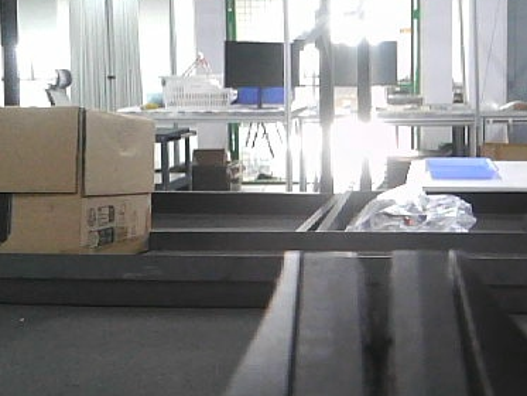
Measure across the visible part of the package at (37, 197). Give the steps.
Physical size ~ 21.3 cm
Opposite edges: (37, 109), (37, 251)
Apparent size = 251 - 109 = 142 px
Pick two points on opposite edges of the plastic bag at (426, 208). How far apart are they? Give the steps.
Physical size ~ 26.6 cm
Opposite edges: (363, 208), (471, 208)
Apparent size = 471 - 363 = 108 px
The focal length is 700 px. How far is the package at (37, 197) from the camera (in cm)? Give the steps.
Distance from the camera = focal length * physical size / apparent size = 700 * 21.3 / 142 = 105.0 cm
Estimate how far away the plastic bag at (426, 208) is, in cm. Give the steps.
Distance from the camera = focal length * physical size / apparent size = 700 * 26.6 / 108 = 172.4 cm
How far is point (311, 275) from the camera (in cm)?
10.0
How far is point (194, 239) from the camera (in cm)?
128.4
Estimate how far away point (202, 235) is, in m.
1.286
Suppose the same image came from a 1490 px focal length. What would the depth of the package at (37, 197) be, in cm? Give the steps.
Distance from the camera = focal length * physical size / apparent size = 1490 * 21.3 / 142 = 223.5 cm
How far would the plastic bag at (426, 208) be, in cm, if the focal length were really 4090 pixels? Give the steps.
Distance from the camera = focal length * physical size / apparent size = 4090 * 26.6 / 108 = 1007.4 cm
